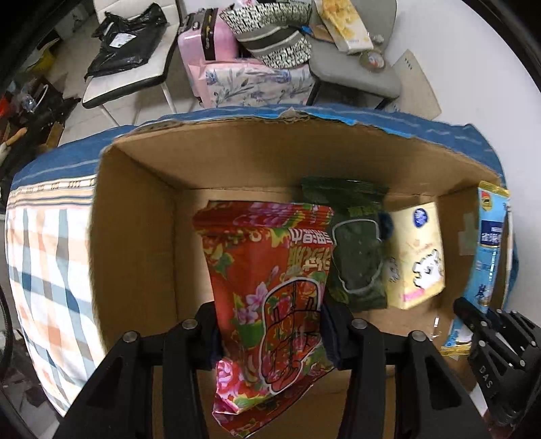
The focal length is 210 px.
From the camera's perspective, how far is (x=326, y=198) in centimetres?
16.7

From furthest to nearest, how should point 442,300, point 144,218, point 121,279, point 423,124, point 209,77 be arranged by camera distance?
point 209,77 > point 423,124 > point 442,300 > point 144,218 > point 121,279

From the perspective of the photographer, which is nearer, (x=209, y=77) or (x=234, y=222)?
(x=234, y=222)

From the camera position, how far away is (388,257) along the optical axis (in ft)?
0.545

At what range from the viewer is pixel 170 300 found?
156 mm

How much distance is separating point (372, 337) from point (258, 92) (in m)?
0.884

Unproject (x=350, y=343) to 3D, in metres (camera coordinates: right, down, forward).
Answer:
(0.031, 0.046, 0.071)

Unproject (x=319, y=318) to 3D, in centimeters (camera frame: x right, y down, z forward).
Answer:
(2.3, 4.4, 9.5)

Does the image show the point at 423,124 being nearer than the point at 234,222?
No

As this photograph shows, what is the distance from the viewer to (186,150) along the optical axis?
0.354 ft

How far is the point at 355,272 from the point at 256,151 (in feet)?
0.382

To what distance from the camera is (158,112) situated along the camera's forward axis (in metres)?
0.852

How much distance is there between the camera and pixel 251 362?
7.3cm

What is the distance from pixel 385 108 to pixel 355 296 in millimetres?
944

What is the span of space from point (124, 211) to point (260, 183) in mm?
112

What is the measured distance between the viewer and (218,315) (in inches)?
3.04

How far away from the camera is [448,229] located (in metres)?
0.193

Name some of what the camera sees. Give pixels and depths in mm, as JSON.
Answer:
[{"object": "cardboard box", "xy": [135, 236], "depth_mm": 114}, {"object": "red floral packet", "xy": [267, 290], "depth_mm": 77}]
